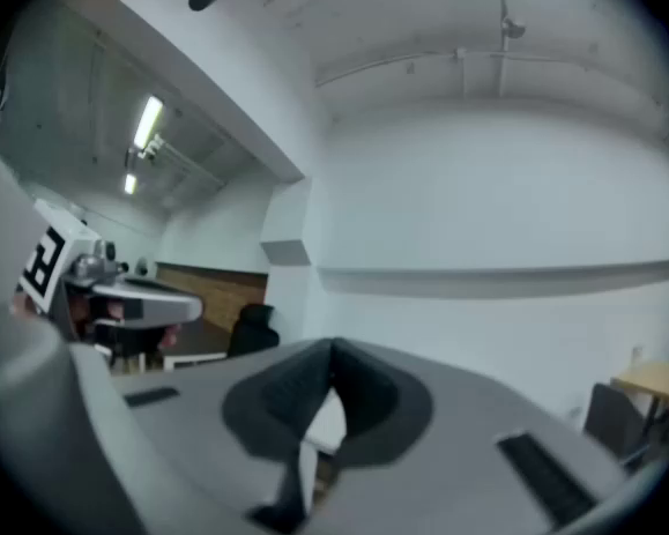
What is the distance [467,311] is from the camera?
833mm

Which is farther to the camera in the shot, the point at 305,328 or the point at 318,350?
the point at 305,328

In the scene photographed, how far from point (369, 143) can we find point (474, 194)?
3.033 ft

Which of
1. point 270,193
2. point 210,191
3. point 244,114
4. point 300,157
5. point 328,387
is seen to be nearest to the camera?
point 328,387

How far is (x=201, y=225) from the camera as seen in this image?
244.3cm

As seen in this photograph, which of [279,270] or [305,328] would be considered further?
[279,270]

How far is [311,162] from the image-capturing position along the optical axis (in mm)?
1264

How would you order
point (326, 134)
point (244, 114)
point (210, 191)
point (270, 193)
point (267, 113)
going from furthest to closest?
point (210, 191) → point (270, 193) → point (326, 134) → point (267, 113) → point (244, 114)

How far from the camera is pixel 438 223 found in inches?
33.87

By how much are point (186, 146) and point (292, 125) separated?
2.491 m

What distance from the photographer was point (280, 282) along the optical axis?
1.230 m

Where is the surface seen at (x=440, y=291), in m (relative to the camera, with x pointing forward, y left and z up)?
(0.925, -0.616, -0.147)

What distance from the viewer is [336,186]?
4.139ft

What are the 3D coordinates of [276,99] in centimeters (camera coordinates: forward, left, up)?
(86.7, 40.0, 115.5)

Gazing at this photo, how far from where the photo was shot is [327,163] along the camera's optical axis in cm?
139.1

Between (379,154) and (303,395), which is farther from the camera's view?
(379,154)

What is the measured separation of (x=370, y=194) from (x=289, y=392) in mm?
1203

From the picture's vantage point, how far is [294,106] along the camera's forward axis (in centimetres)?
103.0

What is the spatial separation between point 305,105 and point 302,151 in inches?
20.76

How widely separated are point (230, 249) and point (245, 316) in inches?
39.49

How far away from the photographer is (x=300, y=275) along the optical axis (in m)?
1.157

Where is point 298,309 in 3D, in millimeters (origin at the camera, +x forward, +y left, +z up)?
(1099, 229, -270)

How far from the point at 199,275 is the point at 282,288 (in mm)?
2084
